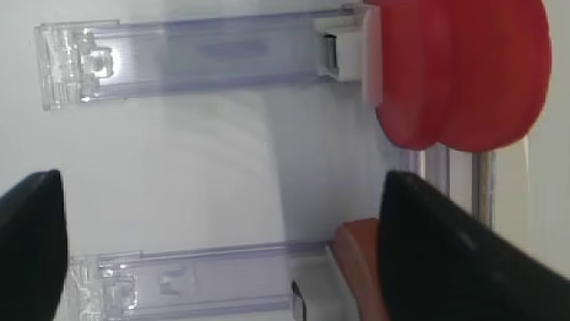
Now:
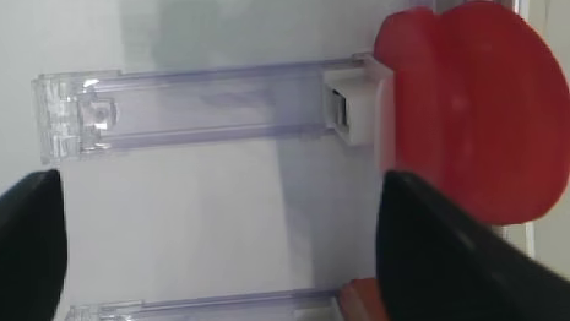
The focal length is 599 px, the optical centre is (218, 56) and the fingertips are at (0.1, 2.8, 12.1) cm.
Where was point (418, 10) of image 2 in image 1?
out of view
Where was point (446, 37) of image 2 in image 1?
out of view
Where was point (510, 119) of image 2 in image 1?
[490, 41]
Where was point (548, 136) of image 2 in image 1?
[526, 55]
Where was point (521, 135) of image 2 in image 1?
[501, 56]
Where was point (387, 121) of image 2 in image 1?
[375, 56]
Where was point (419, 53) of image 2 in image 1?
out of view
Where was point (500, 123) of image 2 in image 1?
[481, 46]
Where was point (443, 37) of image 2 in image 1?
out of view
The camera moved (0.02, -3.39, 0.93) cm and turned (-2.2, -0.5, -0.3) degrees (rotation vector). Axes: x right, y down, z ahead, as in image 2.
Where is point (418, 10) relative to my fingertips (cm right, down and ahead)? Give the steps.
Match in image 1: out of view, so can't triangulate
Depth ≈ 21.4 cm
Right of the camera = (x - centre x) × depth / focal length = (418 - 218) × 21.4 / 599 = 7.1 cm
Down from the camera = (y - centre y) × depth / focal length = (10 - 56) × 21.4 / 599 = -1.6 cm
Offset = (right, down, depth) - fingertips = (7.1, -1.6, 21.4) - (0.1, 2.8, 12.1) = (7.0, -4.4, 9.3) cm
If I closed now, would that point be between the fingertips? no
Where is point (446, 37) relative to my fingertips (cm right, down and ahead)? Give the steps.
Match in image 1: out of view, so can't triangulate
Depth ≈ 20.2 cm
Right of the camera = (x - centre x) × depth / focal length = (446 - 218) × 20.2 / 599 = 7.7 cm
Down from the camera = (y - centre y) × depth / focal length = (37 - 56) × 20.2 / 599 = -0.6 cm
Offset = (right, down, depth) - fingertips = (7.7, -0.6, 20.2) - (0.1, 2.8, 12.1) = (7.6, -3.4, 8.1) cm
If I closed now, would that point be between the fingertips? no
